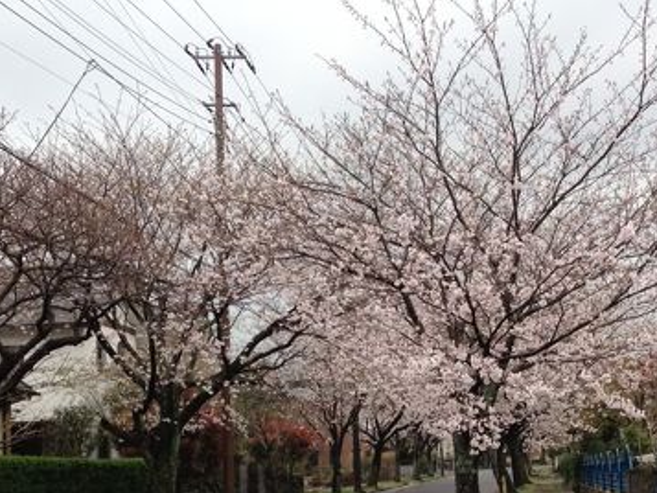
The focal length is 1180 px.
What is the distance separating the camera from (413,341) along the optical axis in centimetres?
1389

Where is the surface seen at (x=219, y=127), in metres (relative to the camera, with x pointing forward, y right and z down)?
(21.11, -1.91, -2.10)

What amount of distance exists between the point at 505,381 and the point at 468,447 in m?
1.21

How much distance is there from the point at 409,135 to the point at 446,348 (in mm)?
2459

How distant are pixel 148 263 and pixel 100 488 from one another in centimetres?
1160

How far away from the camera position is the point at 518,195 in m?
13.2

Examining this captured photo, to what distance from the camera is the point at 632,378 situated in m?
21.5

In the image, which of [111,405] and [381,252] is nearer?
[381,252]

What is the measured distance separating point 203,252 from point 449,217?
6.96 meters

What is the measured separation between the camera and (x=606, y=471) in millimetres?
28537

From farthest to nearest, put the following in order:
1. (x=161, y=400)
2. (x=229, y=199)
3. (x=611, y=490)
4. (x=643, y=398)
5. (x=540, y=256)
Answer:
(x=643, y=398) → (x=611, y=490) → (x=161, y=400) → (x=229, y=199) → (x=540, y=256)

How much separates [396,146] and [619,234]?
9.04 feet

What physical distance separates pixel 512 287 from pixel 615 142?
6.71ft

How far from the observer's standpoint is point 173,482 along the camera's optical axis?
21996 mm

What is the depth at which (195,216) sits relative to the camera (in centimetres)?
1904

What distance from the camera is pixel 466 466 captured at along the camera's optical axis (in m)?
14.3

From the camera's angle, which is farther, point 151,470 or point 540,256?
point 151,470

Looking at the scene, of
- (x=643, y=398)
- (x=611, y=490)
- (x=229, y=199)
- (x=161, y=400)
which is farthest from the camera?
(x=643, y=398)

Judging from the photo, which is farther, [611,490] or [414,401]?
[611,490]

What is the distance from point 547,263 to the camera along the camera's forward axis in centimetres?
1286

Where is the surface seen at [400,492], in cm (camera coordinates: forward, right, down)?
(5305, 322, 1105)

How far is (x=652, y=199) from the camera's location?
13009 millimetres

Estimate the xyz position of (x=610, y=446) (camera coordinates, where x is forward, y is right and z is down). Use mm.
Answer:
(33350, 8063, 5737)
